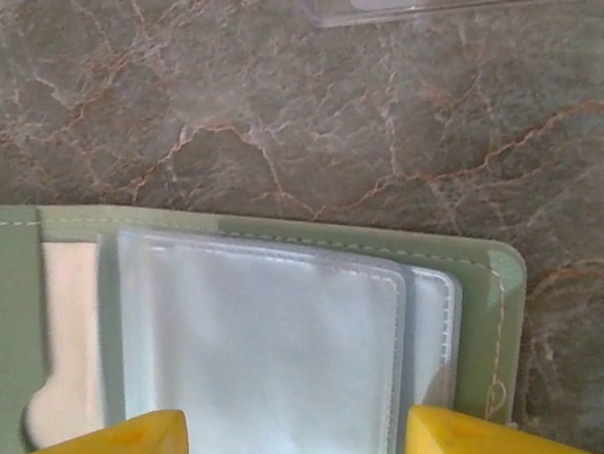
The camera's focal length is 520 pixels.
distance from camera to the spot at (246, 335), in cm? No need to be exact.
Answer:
Around 10 centimetres.
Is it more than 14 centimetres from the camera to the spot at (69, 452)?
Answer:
No.
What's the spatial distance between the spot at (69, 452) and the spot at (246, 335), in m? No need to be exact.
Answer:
Around 0.04 metres.
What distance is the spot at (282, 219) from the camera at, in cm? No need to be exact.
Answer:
Around 10 centimetres.
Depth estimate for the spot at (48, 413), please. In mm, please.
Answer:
Around 125 millimetres.
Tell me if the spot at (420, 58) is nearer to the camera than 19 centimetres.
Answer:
Yes.
